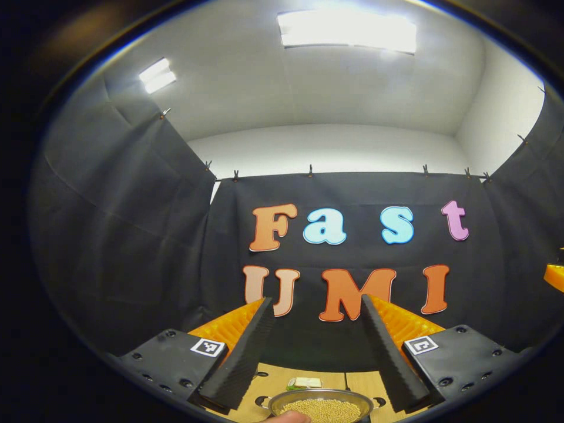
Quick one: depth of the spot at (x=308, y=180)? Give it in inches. 43.0 in
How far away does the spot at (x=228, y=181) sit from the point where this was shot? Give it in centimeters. 129.4 cm
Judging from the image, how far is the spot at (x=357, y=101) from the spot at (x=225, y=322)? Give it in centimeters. 235.2 cm
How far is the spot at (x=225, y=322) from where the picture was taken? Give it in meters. 0.101 m
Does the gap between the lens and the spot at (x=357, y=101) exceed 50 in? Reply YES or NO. YES
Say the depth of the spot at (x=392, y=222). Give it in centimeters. 79.6 cm
